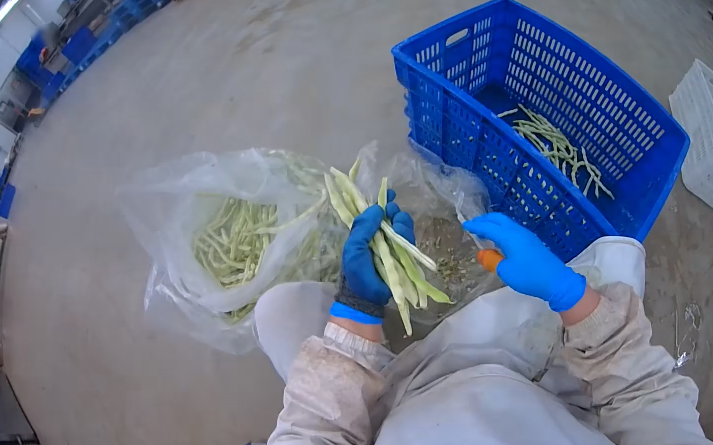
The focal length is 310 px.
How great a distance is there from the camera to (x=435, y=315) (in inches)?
30.03

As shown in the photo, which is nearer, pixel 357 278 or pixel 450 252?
pixel 357 278

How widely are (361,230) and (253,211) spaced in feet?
1.483

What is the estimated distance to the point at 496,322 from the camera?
1.737 feet

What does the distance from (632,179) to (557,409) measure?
0.934 metres

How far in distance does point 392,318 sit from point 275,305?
0.478 metres

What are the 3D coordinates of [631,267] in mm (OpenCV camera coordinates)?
(412, 53, 322)

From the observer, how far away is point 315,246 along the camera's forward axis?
66.8 centimetres

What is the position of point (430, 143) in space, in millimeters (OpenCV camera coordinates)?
(220, -243, 902)

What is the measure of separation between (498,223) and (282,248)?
409 millimetres

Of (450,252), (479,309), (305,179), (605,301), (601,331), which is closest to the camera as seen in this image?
(601,331)

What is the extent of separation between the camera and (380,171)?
800 mm

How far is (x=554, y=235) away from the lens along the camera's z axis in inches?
23.86

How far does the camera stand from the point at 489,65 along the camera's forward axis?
38.21 inches

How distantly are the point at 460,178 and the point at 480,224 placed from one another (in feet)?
1.525

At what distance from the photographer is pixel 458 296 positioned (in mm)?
762

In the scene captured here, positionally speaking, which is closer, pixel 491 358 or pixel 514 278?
pixel 514 278

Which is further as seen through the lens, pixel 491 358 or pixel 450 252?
pixel 450 252

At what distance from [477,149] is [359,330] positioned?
53.3cm

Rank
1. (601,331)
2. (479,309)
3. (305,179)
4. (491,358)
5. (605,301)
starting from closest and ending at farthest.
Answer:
(601,331)
(605,301)
(491,358)
(479,309)
(305,179)

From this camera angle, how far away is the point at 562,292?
0.267 meters

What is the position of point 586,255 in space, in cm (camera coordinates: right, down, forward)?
(38.3, 4.5, 40.8)

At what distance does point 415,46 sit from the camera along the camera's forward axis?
0.676 m
